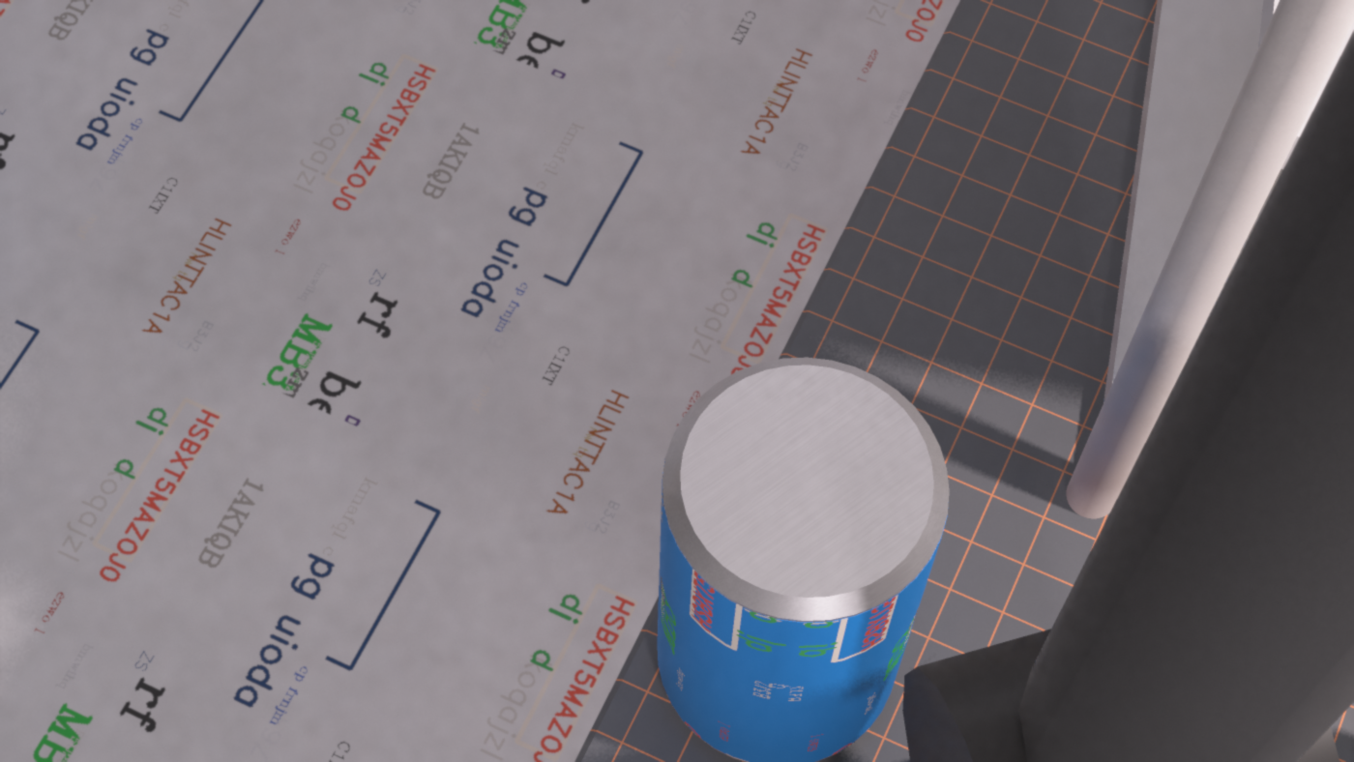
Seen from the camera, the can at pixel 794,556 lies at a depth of 50.3 cm.
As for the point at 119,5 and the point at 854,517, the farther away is the point at 119,5.
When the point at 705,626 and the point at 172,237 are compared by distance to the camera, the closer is the point at 705,626.
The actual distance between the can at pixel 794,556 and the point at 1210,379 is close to 21.7 cm.
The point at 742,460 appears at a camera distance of 51.3 cm.
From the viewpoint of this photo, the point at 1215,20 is 70.2 cm away.
